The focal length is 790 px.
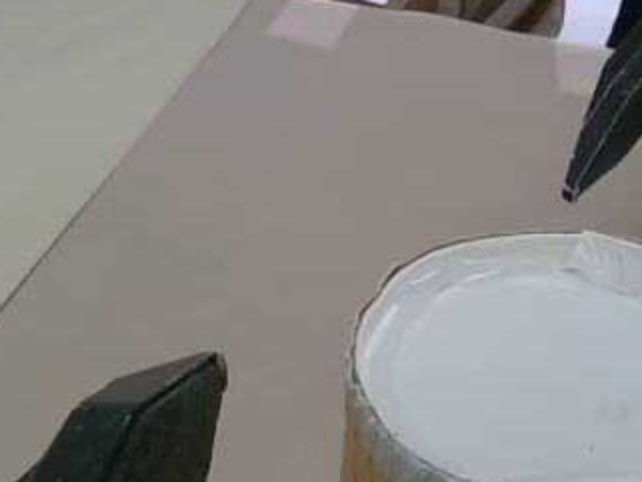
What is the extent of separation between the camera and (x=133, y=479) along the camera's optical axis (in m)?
0.072

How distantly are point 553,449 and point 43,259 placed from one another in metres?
0.329

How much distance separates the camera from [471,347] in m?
0.098

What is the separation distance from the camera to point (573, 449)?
0.080 meters

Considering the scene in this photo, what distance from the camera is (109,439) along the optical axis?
0.073 metres

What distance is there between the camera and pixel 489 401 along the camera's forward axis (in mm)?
89

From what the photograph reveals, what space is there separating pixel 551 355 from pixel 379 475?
0.027 metres

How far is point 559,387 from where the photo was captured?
9.0cm

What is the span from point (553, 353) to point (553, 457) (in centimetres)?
2.0

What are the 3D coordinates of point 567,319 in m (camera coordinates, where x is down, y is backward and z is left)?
(0.010, -0.102, -0.033)

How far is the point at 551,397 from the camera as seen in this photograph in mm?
89

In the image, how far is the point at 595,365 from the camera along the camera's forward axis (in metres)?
0.093

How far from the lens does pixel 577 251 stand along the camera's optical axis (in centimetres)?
11.5

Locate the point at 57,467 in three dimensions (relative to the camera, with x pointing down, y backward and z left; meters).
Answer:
(0.020, -0.070, 0.023)

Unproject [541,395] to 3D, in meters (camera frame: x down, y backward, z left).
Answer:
(0.018, -0.089, -0.026)
